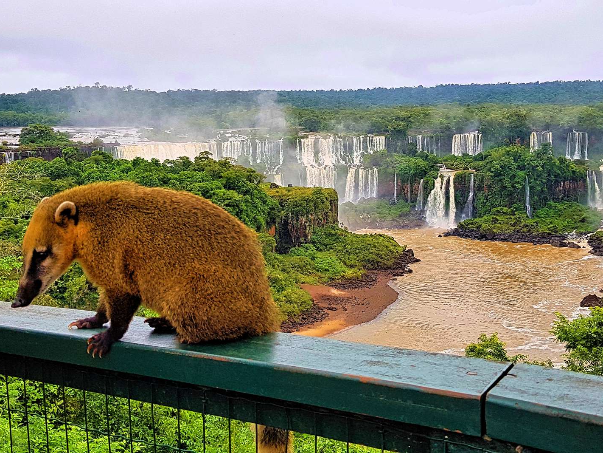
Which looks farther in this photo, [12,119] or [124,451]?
[12,119]

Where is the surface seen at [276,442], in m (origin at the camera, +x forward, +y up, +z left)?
(1.87, -0.59, 0.07)

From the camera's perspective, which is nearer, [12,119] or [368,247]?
[368,247]

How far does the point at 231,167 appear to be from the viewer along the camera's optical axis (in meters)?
39.4

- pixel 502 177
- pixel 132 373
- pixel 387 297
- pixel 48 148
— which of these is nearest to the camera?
pixel 132 373

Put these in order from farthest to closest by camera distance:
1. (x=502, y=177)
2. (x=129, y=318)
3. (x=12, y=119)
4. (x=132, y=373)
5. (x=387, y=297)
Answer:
(x=12, y=119) → (x=502, y=177) → (x=387, y=297) → (x=129, y=318) → (x=132, y=373)

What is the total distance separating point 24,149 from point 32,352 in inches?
1676

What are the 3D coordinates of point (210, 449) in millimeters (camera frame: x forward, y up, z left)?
(5844, -1901, 779)

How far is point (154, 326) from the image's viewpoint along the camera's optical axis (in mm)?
2337

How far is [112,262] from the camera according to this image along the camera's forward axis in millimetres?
2398

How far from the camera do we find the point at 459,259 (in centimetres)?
4392

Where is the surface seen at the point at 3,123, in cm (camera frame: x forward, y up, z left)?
(6565, 986, 2867)

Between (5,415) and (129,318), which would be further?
(5,415)

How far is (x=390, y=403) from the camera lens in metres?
1.42

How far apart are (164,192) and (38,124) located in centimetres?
5914

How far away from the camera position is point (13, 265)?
1437cm

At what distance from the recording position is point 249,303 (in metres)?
2.26

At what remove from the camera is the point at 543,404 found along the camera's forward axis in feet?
4.24

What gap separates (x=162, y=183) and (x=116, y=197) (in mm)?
31816

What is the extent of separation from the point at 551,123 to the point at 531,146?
429cm

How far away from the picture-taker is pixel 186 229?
7.70ft

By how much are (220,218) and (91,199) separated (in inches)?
20.1

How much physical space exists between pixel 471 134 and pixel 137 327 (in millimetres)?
70827
